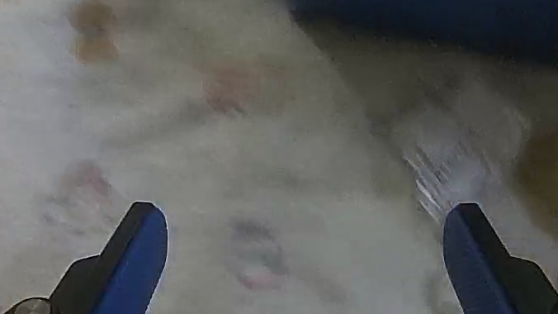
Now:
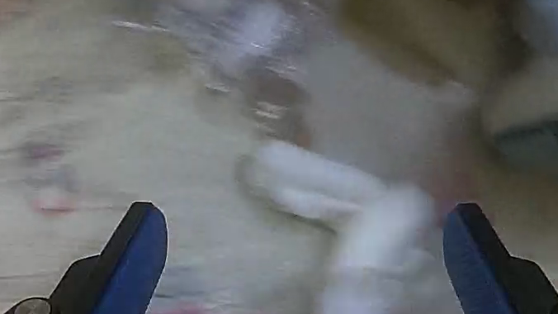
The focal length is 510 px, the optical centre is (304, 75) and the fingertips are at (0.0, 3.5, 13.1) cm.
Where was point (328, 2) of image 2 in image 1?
[508, 166]
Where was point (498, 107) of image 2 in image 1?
out of view
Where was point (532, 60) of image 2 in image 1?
out of view
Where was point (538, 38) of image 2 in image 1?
out of view
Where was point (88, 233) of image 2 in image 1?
[284, 312]
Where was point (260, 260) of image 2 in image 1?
out of view
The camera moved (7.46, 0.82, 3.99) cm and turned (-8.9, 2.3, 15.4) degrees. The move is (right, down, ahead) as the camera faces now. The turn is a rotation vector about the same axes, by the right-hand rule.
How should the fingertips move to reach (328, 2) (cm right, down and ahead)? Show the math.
In image 1: (508, 166)
Lens distortion: too large to triangulate
Depth ≈ 16.6 cm
Right of the camera = (x − centre x) × depth ÷ focal length = (328 − 304) × 16.6 ÷ 510 = 0.8 cm
Down from the camera = (y − centre y) × depth ÷ focal length = (2 − 75) × 16.6 ÷ 510 = -2.4 cm
Offset = (right, down, depth) − fingertips = (0.8, -2.4, 16.6) − (0.0, 3.5, 13.1) = (0.8, -5.9, 3.5) cm
Would closing now pinch that exact spot? no
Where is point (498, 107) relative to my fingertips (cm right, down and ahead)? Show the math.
In image 1: out of view, so can't triangulate
Depth ≈ 14.5 cm
Right of the camera ≈ 5.8 cm
Down from the camera ≈ 1.0 cm
Offset = (right, down, depth) − fingertips = (5.8, 1.0, 14.5) − (0.0, 3.5, 13.1) = (5.8, -2.5, 1.4) cm
Would closing now pinch that exact spot? no
